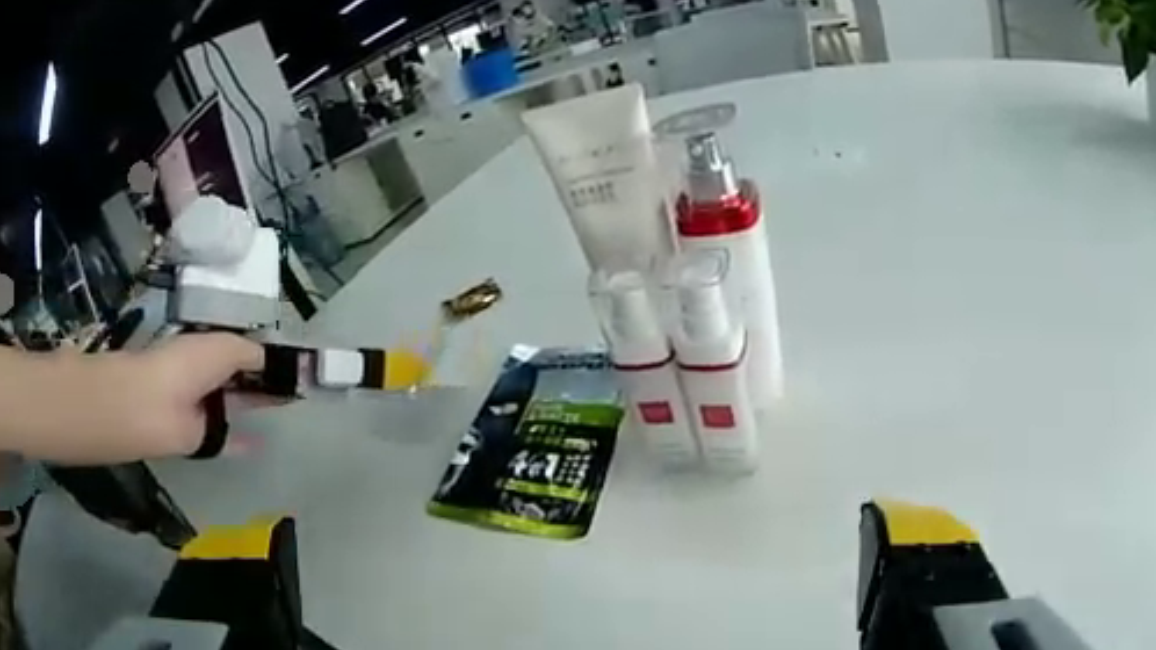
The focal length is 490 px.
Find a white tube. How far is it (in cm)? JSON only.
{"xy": [593, 140], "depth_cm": 21.8}
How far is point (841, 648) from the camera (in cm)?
13.9
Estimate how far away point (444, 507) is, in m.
0.280
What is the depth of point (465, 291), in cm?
53.9
